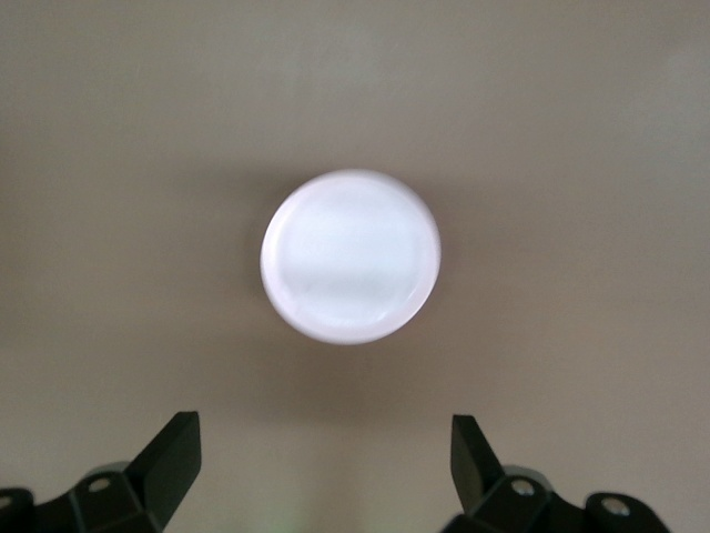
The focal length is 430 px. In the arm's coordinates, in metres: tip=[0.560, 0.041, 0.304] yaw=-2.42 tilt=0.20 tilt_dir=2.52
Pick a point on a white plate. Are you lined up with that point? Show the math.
White plate: at (351, 250)
Spot straight below the gripper: (330, 235)
Offset right in the image: about 0.021 m
Offset up in the image: about -0.017 m
Image right, in the arm's axes = (cos(yaw), sin(yaw)) = (cos(-2.42), sin(-2.42)) = (-0.751, -0.661)
Image up, in the arm's axes = (-sin(yaw), cos(yaw)) = (0.661, -0.751)
Move = offset right * image right + offset up * image up = 0.021 * (-0.751, -0.661) + (-0.017) * (0.661, -0.751) = (-0.027, -0.001) m
Target = tip + move = (0.560, 0.041) + (-0.027, -0.001) = (0.533, 0.040) m
Length of the move = sqrt((-0.027)^2 + (-0.001)^2) = 0.027 m
Lined up (within 0.02 m)? 0.027 >= 0.02, so no
